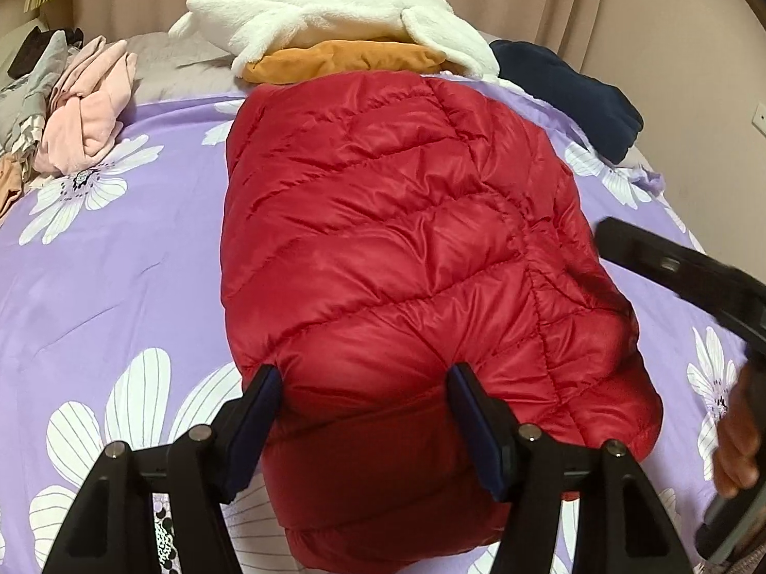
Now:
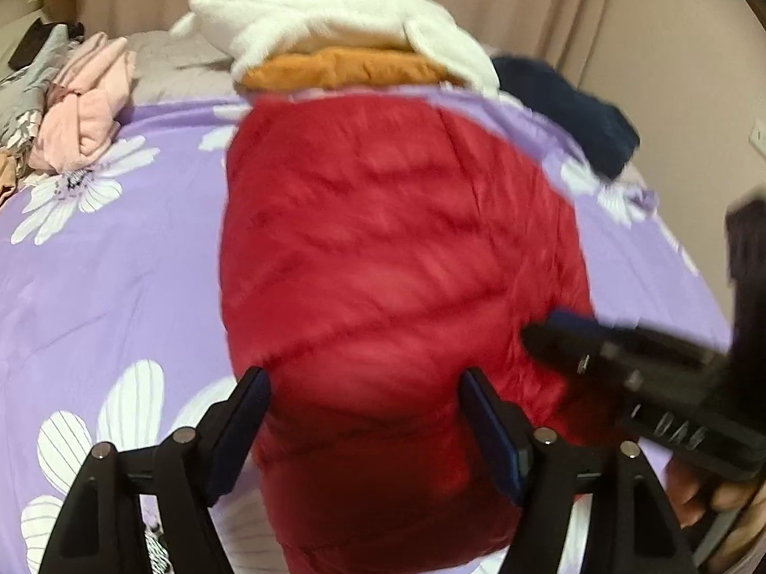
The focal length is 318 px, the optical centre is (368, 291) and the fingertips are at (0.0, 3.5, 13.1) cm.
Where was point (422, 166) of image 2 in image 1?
[415, 141]
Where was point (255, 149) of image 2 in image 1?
[252, 135]
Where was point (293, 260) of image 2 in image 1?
[289, 242]
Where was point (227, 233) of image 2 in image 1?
[227, 221]
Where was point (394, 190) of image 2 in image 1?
[387, 168]
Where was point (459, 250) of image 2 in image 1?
[457, 223]
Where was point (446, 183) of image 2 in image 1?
[442, 155]
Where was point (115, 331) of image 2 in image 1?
[123, 324]
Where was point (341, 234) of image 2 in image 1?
[336, 215]
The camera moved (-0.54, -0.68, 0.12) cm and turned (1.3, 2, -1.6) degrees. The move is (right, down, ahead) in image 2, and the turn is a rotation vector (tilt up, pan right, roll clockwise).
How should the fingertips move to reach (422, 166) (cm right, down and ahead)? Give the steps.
Same point in image 1: (415, 141)
Lens distortion: small
Corrected for the turn = (415, 141) rotated by (-1.3, -2, 1.6) degrees = (407, 152)
Disparity in x = 407 - 422 = -15 px
Pixels from centre = 407 - 368 = 39 px
Depth = (focal length * move right - pixels from centre * move ahead) / disparity = (318 * (-0.54) - 39 * 0.12) / (-15) = (-171.72 - 4.68) / (-15) = -176.4 / (-15) = 11.8 cm
Right of the camera ~ 2.1 cm
Down from the camera ~ -5.0 cm
From the fingertips = (right, down, depth) - fingertips = (2.1, -5.0, 11.8) - (0.0, 3.5, 13.1) = (2.1, -8.5, -1.3) cm
Is that point where the fingertips would close? no
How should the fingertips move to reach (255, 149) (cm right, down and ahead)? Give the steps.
Same point in image 1: (252, 135)
Lens distortion: large, but it mostly cancels out here
Corrected for the turn = (252, 135) rotated by (-1.3, -2, 1.6) degrees = (245, 139)
Disparity in x = 245 - 255 = -10 px
Pixels from centre = 245 - 368 = -123 px
Depth = (focal length * move right - pixels from centre * move ahead) / disparity = (318 * (-0.54) - (-123) * 0.12) / (-10) = (-171.72 - (-14.76)) / (-10) = -156.96 / (-10) = 15.7 cm
Right of the camera ~ -6.3 cm
Down from the camera ~ -8.0 cm
From the fingertips = (right, down, depth) - fingertips = (-6.3, -8.0, 15.7) - (0.0, 3.5, 13.1) = (-6.3, -11.5, 2.6) cm
Is that point where the fingertips would close? no
